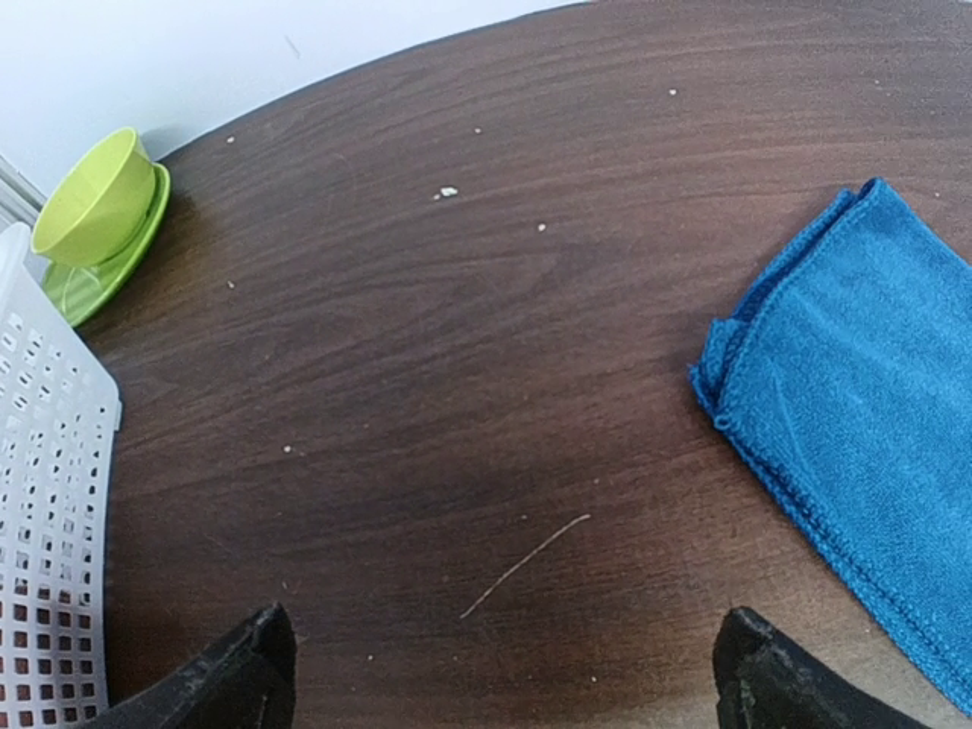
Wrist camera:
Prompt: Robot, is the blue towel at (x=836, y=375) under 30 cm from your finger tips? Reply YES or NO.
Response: YES

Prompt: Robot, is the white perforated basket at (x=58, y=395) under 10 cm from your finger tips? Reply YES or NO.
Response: NO

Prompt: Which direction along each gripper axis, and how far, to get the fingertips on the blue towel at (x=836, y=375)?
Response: right by 12.0 cm, up by 2.3 cm, forward by 8.3 cm

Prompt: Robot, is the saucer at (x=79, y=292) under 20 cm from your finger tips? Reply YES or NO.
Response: NO

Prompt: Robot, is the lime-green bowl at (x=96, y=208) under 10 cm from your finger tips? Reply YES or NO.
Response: NO

